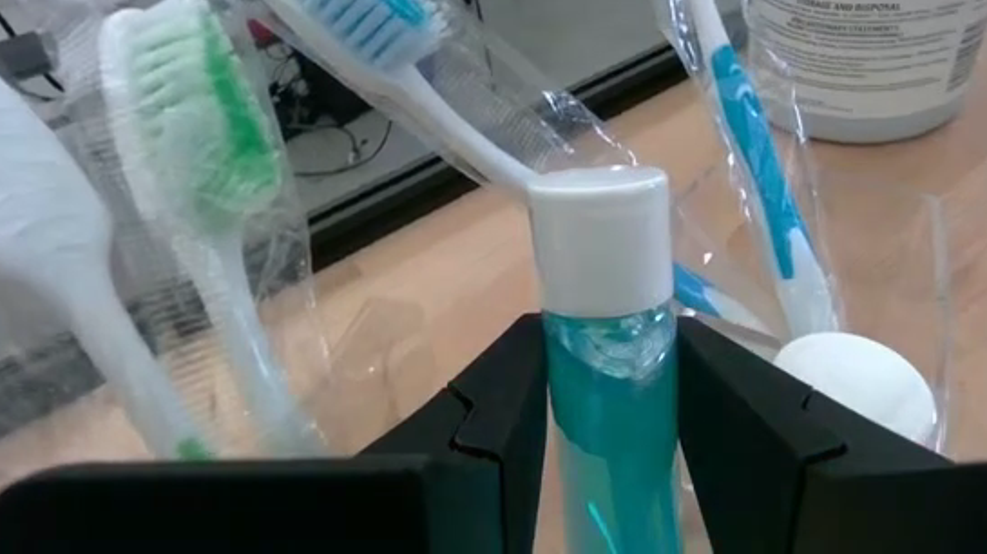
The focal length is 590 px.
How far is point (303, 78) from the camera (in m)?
2.266
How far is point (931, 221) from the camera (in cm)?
23.8
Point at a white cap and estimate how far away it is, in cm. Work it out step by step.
Pixel: (598, 209)
Edge pixels: (535, 246), (669, 238)
Apparent size = sqrt((669 - 535)**2 + (246 - 238)**2) = 134 px
Actual size ~ 2.1 cm
Distance from the camera = focal length * actual size / apparent size = 590 * 2.1 / 134 = 9.2 cm
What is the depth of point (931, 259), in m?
0.223
